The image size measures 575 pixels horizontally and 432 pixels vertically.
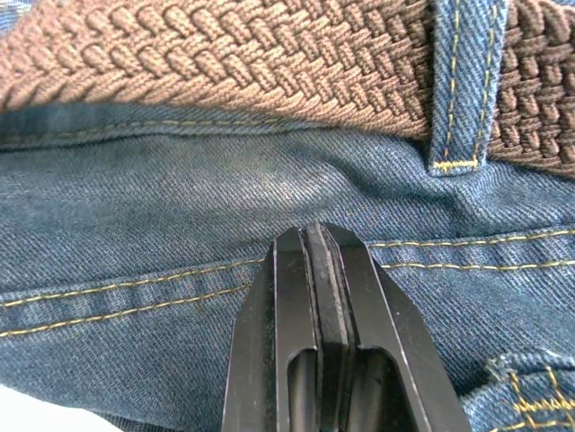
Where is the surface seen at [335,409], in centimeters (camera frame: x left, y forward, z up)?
(-0.9, 6.5, -3.7)

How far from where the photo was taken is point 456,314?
3.48 inches

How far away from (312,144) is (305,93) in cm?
1.5

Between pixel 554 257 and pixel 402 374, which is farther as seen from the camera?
pixel 554 257

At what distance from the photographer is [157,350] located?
0.091 meters

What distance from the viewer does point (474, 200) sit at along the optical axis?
9.5cm

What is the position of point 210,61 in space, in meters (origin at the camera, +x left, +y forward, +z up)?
(0.016, 0.076, 0.033)

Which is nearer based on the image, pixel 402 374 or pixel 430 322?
pixel 402 374

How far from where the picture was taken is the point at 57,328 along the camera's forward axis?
9.0cm

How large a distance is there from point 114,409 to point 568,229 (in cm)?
12.9

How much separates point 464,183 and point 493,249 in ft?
0.067

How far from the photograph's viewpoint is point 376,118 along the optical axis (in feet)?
0.304

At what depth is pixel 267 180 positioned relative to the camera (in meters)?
0.098

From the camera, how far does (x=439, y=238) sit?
99 mm

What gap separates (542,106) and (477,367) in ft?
0.221

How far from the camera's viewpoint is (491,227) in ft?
0.318

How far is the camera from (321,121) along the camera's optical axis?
0.093 m

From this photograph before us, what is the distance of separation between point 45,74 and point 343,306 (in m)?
0.073

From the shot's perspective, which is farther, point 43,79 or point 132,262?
point 132,262

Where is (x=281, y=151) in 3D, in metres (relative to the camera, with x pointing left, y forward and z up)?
(0.001, 0.098, 0.017)
